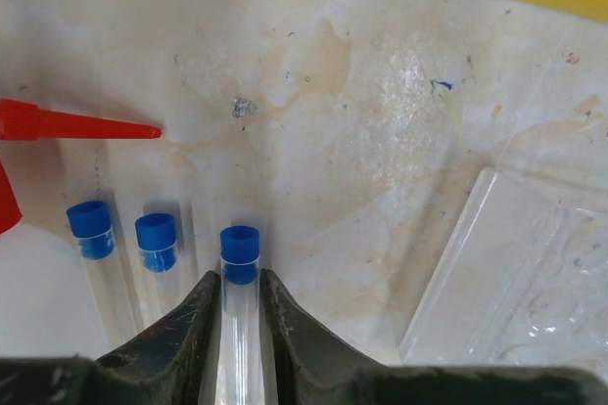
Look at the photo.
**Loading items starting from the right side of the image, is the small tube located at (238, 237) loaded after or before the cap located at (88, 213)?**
before

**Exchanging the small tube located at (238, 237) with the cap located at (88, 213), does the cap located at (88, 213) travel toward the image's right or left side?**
right

